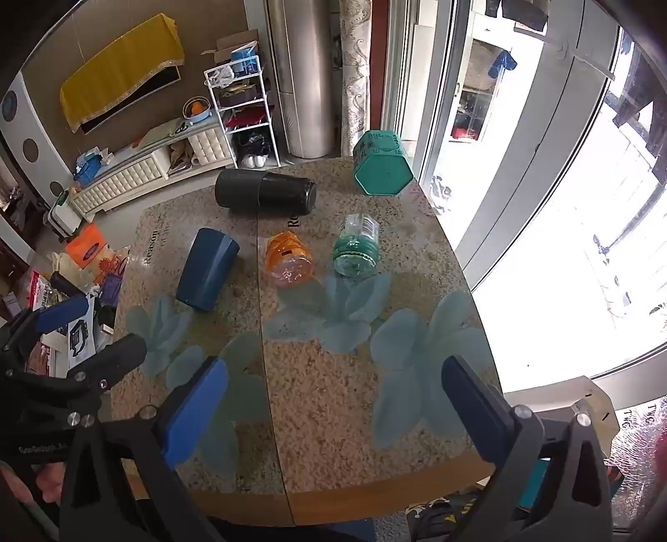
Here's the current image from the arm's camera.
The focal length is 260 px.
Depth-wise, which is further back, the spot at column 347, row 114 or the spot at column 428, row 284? The spot at column 347, row 114
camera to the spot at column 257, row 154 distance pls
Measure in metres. 1.605 m
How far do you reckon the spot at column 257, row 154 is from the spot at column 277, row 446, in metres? 1.814 m
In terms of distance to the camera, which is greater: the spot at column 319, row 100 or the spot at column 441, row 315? The spot at column 319, row 100
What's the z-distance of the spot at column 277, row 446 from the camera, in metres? 0.283 m
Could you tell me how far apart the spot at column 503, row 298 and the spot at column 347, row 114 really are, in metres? 1.328 m
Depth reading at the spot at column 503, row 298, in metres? 0.730 m
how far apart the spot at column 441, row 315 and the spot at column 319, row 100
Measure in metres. 1.532 m
